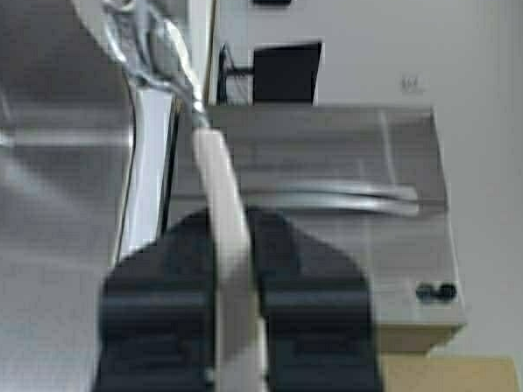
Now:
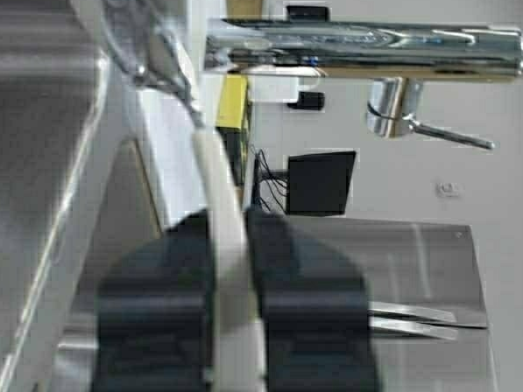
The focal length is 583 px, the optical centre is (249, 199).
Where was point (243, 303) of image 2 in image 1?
moved
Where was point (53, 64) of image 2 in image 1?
out of view
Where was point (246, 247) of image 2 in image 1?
moved
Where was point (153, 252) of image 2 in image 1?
on the gripper
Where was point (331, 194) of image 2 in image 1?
[298, 89]
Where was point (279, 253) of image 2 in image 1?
on the gripper
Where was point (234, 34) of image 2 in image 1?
out of view
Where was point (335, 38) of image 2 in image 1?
out of view
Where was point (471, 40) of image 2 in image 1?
out of view
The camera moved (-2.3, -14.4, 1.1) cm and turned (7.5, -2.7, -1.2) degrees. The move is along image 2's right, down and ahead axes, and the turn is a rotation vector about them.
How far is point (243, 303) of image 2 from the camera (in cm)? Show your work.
In image 1: it moved, so can't triangulate
Depth ≈ 10.2 cm
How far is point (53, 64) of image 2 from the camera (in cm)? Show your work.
In image 1: out of view, so can't triangulate
Depth ≈ 38.4 cm
